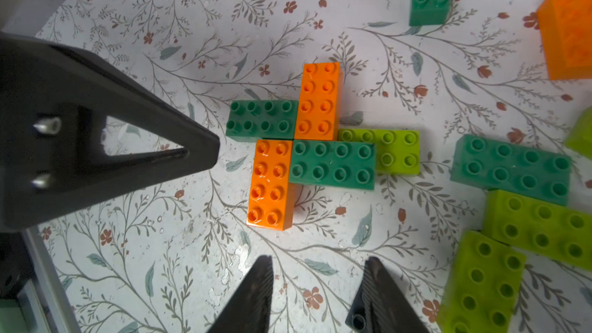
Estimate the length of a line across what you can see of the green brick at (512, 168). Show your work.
Physical size ≈ 3.1 cm
Edge pixels: (508, 190), (517, 145)
Apparent size = √((517 − 508)² + (190 − 145)²) = 46 px
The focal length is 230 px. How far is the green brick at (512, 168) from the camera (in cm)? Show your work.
Distance = focal length × physical size / apparent size = 230 × 3.1 / 46 = 15.5 cm
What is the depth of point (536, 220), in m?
0.146
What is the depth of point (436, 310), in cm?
16.3
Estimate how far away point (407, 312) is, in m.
0.066
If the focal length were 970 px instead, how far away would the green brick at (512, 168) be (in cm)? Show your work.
Distance = focal length × physical size / apparent size = 970 × 3.1 / 46 = 65.4 cm
